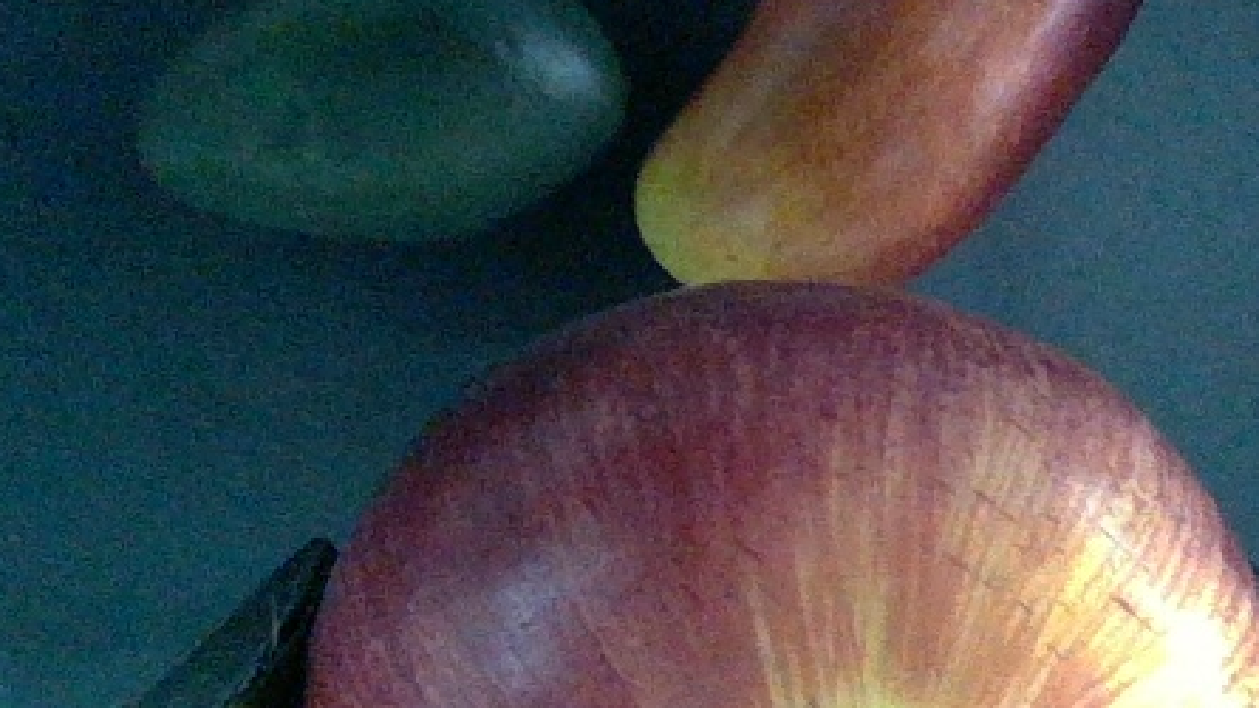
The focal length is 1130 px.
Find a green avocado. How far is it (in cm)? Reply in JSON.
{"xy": [383, 97], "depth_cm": 21.4}
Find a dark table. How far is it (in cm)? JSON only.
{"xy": [4, 494], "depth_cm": 24.5}
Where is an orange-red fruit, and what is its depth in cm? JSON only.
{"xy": [906, 66], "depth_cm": 20.7}
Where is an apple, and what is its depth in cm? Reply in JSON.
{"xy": [765, 463], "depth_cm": 6.6}
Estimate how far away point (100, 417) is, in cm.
24.8
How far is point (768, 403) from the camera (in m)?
0.068
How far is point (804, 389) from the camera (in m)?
0.068
